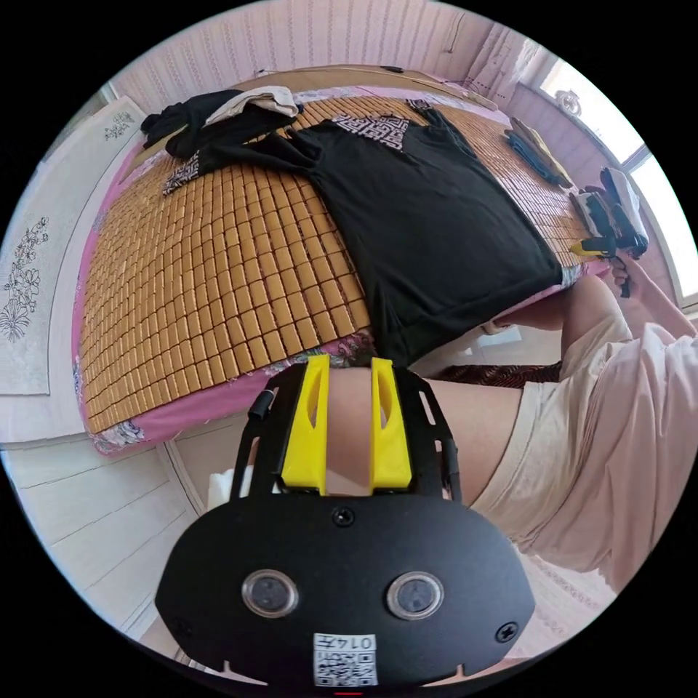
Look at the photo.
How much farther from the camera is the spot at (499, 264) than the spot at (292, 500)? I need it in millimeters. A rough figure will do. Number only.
252
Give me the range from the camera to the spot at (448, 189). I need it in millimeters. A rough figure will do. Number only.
311
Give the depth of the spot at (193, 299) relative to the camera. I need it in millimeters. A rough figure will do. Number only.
273
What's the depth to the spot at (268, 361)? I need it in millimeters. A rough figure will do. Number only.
271
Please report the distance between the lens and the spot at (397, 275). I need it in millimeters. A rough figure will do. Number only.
285
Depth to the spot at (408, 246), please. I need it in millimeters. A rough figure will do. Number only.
293
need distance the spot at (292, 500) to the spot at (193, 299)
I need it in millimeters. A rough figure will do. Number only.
362
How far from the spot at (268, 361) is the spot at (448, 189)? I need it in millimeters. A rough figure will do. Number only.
472
